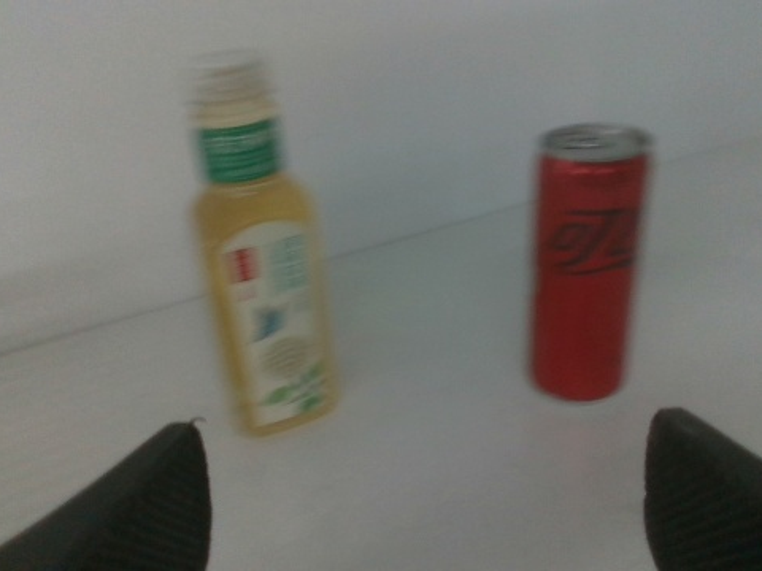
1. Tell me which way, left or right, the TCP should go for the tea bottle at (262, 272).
left
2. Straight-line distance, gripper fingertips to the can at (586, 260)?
~0.264 m
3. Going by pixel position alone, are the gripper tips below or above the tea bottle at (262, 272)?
below
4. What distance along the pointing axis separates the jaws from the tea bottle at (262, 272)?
~0.247 m
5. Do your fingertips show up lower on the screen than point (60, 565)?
no
